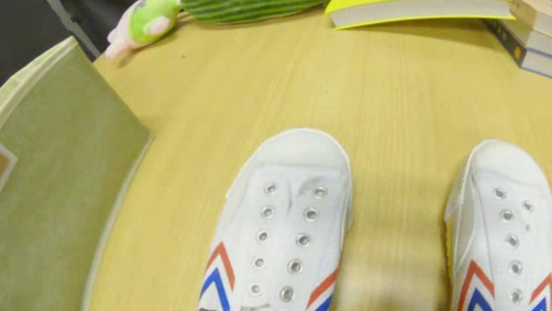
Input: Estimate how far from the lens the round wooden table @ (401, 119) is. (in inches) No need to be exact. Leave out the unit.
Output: 10
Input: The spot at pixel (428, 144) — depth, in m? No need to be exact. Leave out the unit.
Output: 0.23
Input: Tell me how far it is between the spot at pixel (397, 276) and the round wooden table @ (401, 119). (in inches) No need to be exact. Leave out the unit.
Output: 6
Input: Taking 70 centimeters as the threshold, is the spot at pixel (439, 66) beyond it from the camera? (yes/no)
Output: No
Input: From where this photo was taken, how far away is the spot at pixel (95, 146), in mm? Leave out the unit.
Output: 243
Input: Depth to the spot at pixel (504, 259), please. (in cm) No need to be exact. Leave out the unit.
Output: 12
